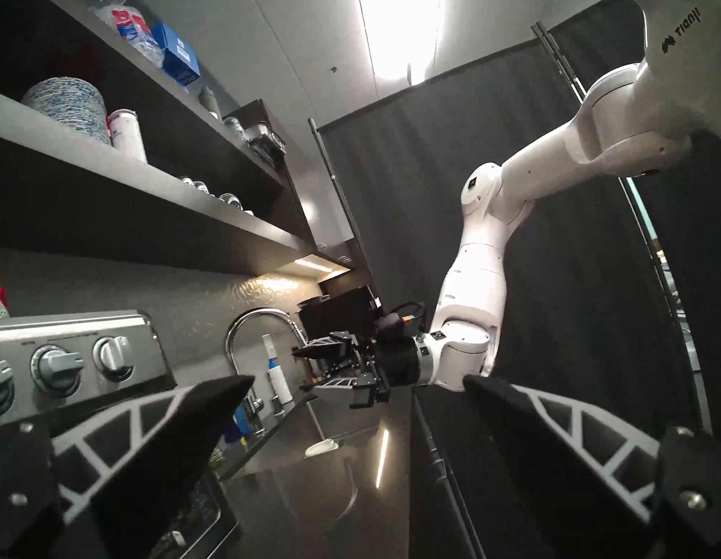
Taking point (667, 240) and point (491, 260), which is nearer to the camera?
point (491, 260)

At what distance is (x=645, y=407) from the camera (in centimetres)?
90.3

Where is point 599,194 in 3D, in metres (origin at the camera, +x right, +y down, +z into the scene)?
(0.735, -0.265, 0.991)

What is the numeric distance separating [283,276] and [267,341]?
679mm

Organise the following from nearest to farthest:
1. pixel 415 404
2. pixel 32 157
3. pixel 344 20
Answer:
pixel 32 157
pixel 415 404
pixel 344 20

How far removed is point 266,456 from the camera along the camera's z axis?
85.9cm

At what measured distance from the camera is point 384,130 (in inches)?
43.79

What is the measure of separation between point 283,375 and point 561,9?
3706 mm

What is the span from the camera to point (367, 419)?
863 millimetres

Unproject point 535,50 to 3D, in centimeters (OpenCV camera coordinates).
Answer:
(58.2, -76.5, 104.5)

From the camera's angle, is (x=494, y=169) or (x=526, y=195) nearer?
(x=526, y=195)

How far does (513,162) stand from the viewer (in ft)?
1.864

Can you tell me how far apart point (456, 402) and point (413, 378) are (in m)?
0.560

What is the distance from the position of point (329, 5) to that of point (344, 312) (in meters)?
1.980

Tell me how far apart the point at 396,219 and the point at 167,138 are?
0.784 meters

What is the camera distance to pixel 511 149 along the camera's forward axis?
1.028 m

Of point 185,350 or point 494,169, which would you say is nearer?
point 494,169

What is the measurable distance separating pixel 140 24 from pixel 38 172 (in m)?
0.706

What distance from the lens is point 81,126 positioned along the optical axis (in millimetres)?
558

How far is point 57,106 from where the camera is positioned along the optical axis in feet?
1.732

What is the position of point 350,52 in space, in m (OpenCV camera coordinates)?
(-0.071, -1.764, 2.552)

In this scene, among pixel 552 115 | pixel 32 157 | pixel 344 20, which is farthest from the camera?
pixel 344 20

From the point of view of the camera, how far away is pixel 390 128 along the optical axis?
1109mm
